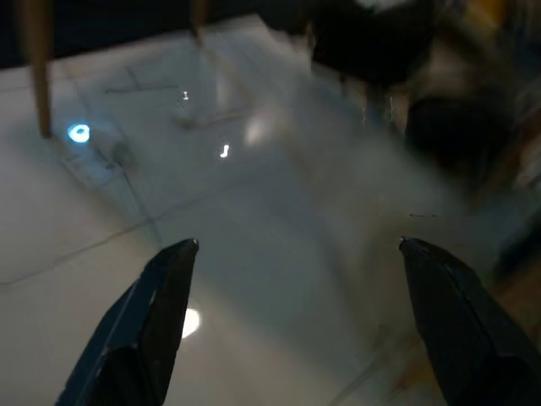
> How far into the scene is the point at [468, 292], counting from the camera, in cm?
Approximately 7.9 centimeters
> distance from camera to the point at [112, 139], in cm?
Approximately 102.0 centimeters
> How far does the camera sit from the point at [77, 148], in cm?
Approximately 97.9 centimeters
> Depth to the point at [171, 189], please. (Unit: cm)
Approximately 96.4 centimeters
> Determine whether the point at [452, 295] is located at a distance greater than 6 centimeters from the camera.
Yes
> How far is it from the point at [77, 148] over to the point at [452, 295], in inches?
Approximately 42.9 inches
